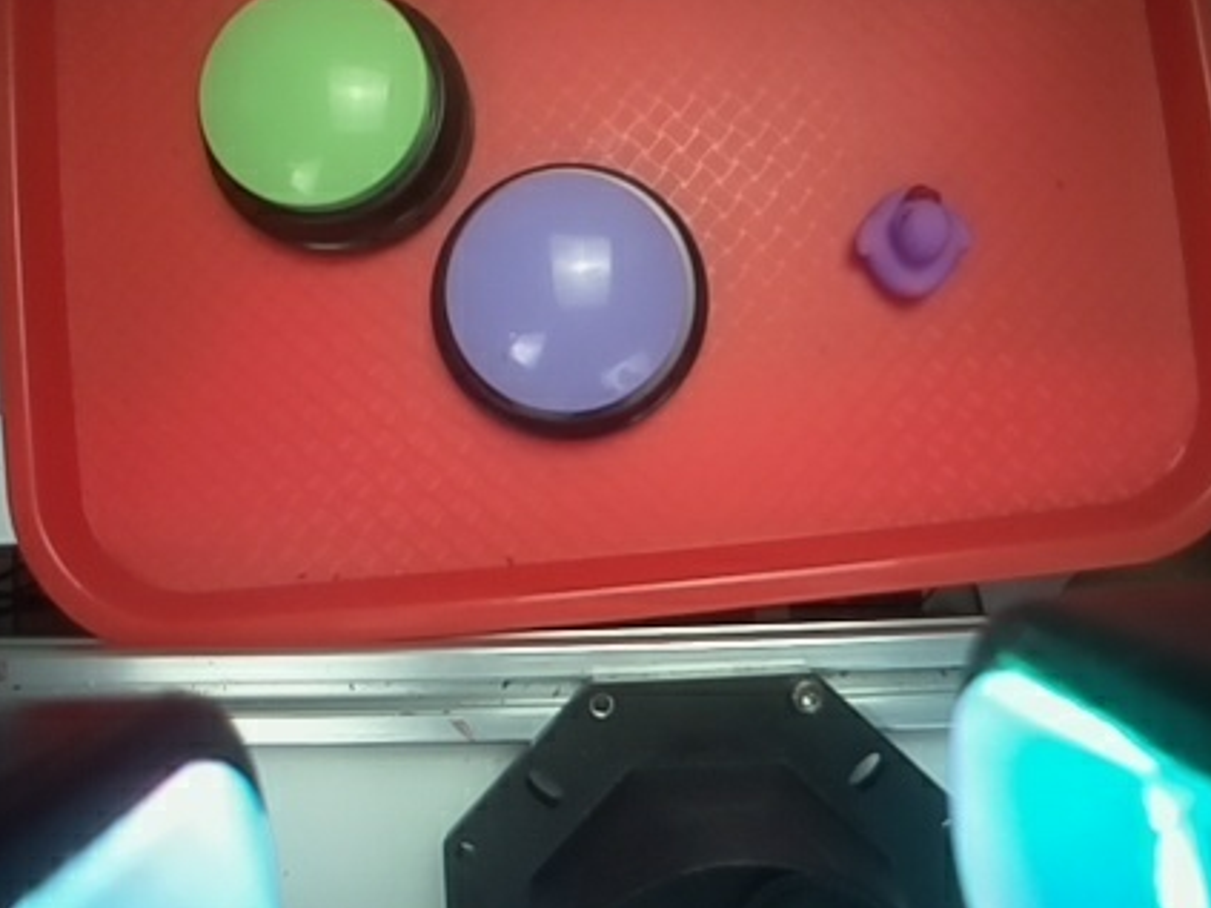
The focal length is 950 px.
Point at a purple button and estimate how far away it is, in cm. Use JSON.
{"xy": [568, 296], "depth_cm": 28.3}
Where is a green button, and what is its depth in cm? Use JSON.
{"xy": [327, 101], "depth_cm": 28.2}
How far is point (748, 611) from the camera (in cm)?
30.5
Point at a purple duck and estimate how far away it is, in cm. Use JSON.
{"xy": [914, 242], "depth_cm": 29.0}
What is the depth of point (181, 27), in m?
0.317
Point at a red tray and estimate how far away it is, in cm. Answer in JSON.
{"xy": [127, 531], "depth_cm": 30.8}
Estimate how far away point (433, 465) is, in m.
0.310
